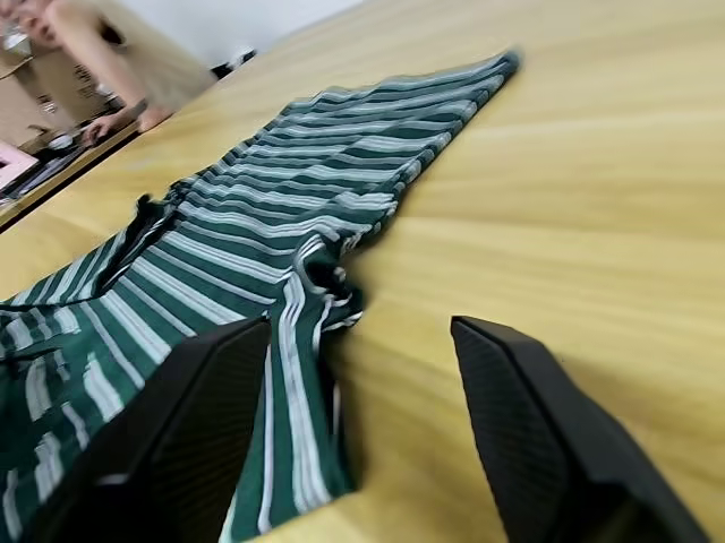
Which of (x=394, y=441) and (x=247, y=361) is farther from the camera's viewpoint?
(x=394, y=441)

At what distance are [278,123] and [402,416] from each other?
1.242 ft

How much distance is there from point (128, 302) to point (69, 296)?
0.090 m

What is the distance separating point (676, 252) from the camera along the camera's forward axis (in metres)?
0.118

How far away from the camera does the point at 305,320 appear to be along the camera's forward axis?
0.152 m

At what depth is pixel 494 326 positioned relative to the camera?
3.44 inches

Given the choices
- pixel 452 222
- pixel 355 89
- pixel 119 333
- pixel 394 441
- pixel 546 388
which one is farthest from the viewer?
pixel 355 89

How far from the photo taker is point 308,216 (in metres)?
0.226

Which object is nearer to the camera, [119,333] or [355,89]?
[119,333]

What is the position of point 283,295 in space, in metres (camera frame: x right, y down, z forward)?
(-0.041, 0.002, 0.180)

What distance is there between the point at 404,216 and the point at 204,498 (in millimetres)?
160

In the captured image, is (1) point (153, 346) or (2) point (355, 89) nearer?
(1) point (153, 346)

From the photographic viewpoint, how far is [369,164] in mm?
238

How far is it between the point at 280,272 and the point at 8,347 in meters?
0.251

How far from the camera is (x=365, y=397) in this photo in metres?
0.133

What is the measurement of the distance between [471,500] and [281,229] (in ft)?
0.617

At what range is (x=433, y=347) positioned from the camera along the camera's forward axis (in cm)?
13.5

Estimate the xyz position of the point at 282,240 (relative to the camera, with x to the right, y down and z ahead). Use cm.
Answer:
(-5.1, -3.3, 22.1)

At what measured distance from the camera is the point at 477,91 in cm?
23.7

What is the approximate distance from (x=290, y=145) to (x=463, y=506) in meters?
0.328

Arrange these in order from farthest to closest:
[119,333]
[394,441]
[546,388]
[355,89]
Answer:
[355,89] → [119,333] → [394,441] → [546,388]

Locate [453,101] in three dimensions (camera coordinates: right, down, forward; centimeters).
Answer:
(6.4, -13.5, 24.3)

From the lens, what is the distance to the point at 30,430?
192 millimetres
